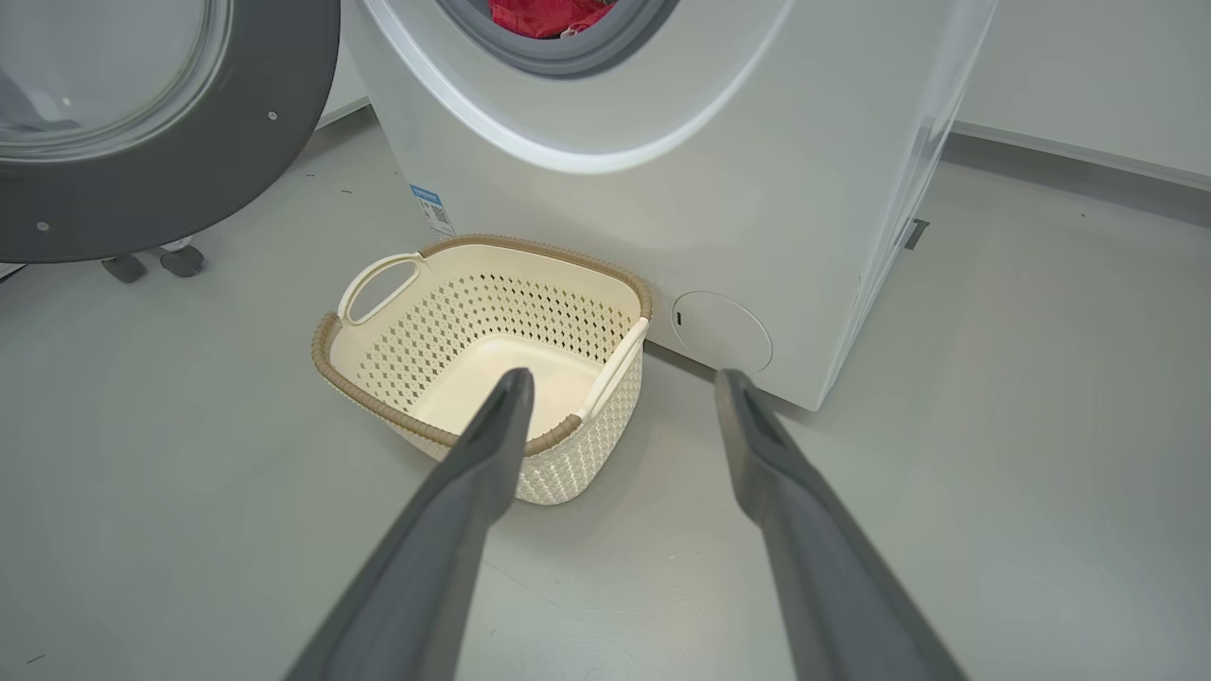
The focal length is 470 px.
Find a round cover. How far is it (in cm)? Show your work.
Location: (721, 332)
Endpoints: (672, 309), (771, 358)
Size in the image = sqrt((771 - 672)^2 + (358 - 309)^2) = 110 px
Physical size ≈ 11.0 cm
Distance = focal length * physical size / size in the image = 470 * 11.0 / 110 = 47.0 cm
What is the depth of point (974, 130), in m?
0.713
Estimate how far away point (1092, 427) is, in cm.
45.5
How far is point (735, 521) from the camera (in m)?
0.430
